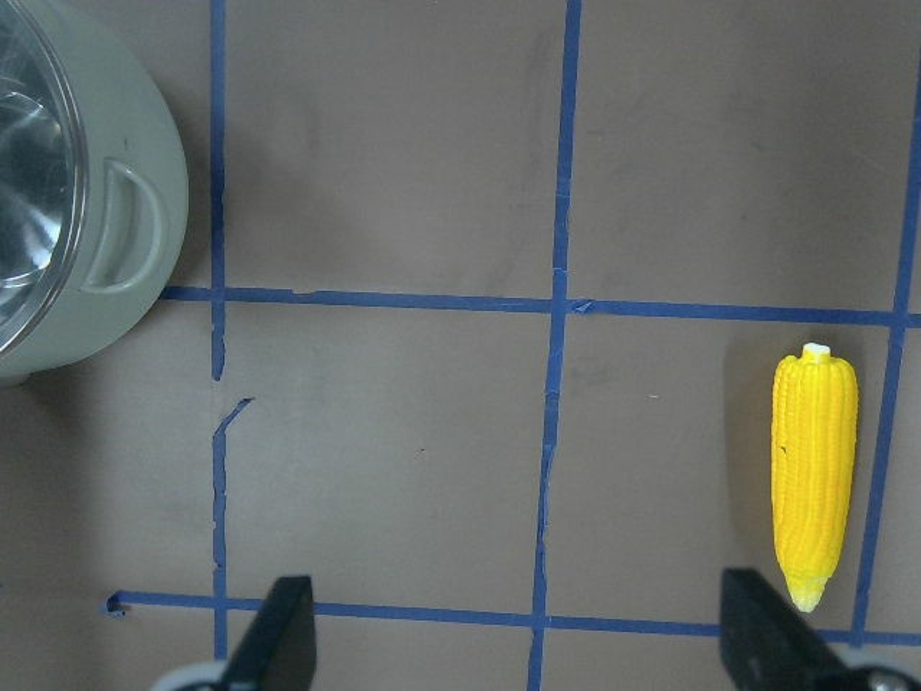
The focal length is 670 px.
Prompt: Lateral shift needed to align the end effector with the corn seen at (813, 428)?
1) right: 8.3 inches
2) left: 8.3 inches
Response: 1)

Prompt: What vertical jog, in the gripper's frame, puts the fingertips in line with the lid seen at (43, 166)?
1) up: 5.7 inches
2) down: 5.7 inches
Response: 1)

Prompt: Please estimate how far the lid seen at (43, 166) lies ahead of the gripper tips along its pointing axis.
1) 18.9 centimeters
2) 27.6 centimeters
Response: 2)

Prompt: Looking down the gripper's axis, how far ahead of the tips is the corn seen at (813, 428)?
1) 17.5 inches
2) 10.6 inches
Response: 2)

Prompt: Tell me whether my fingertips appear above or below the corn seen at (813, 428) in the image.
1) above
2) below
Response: 2)

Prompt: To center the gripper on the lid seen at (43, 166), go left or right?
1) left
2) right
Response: 1)

